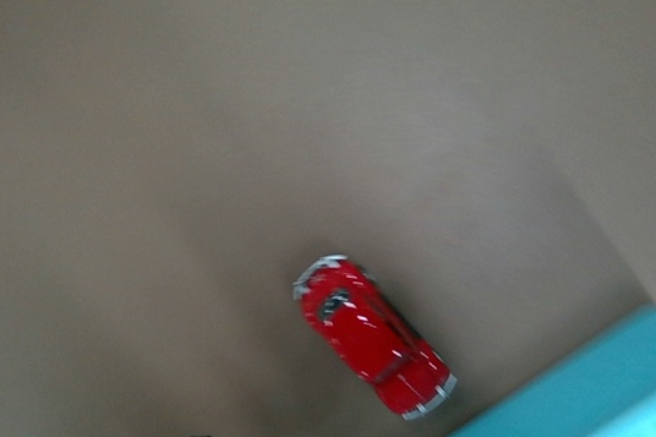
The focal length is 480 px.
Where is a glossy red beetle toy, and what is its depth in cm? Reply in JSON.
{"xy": [343, 305], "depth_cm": 27.4}
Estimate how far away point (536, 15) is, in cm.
27.5
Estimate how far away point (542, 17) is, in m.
0.28
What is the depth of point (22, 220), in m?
0.30
